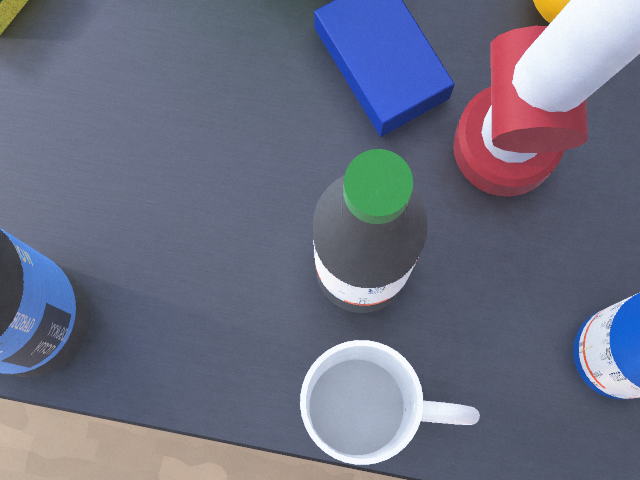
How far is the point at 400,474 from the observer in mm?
653

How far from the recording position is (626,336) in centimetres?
56.0

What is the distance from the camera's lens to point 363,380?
66.0 centimetres

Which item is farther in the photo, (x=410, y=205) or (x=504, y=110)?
(x=504, y=110)

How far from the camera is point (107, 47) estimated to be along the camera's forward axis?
707 mm

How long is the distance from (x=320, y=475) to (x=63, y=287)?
739 millimetres

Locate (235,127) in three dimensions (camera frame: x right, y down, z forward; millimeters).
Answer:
(-57, -75, 696)

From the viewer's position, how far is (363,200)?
44.9 cm

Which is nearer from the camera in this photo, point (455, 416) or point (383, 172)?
point (383, 172)

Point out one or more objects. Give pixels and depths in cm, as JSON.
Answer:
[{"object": "mug", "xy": [369, 403], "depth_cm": 65.7}, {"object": "bottle", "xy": [368, 232], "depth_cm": 48.4}]

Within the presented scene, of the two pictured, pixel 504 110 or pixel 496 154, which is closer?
pixel 504 110

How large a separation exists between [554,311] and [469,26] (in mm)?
201

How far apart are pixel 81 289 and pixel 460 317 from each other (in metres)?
0.244

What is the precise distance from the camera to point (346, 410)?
0.657 metres

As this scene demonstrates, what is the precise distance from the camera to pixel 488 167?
0.653 meters

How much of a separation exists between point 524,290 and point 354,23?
205mm

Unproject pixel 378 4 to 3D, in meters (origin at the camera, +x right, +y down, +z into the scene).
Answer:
(0.038, -0.153, 0.678)

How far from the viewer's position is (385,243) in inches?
19.85
